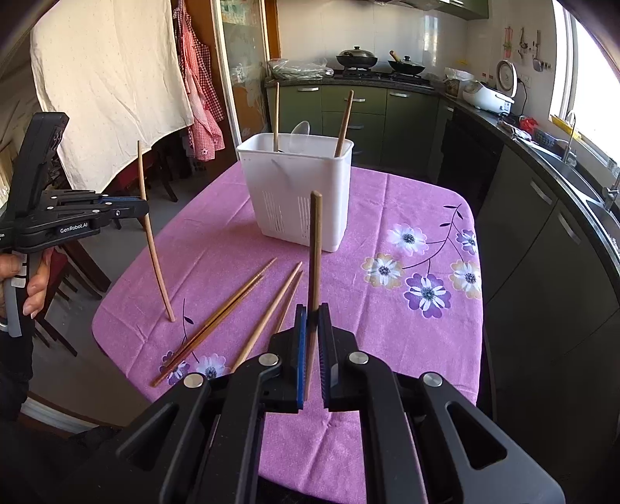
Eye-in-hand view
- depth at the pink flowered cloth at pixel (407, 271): 328 mm
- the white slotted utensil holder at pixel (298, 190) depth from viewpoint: 291 mm
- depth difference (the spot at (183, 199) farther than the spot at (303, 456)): 1627 mm
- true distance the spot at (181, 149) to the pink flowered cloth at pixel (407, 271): 2330 mm
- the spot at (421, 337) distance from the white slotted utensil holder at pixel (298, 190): 239 mm
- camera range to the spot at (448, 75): 1063 mm
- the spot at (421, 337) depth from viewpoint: 260 mm
